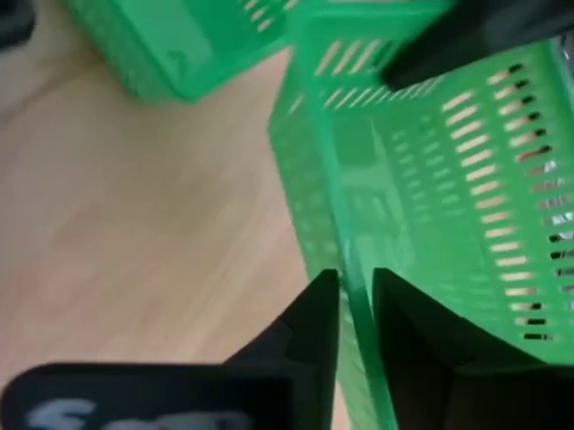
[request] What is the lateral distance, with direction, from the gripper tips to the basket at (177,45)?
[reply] left by 0.087 m
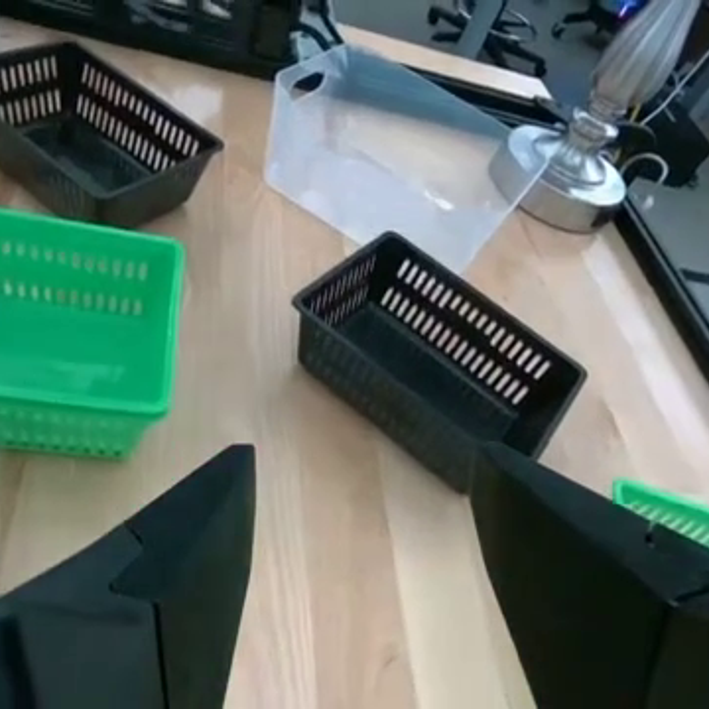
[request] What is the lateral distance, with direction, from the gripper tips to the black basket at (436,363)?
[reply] right by 0.079 m
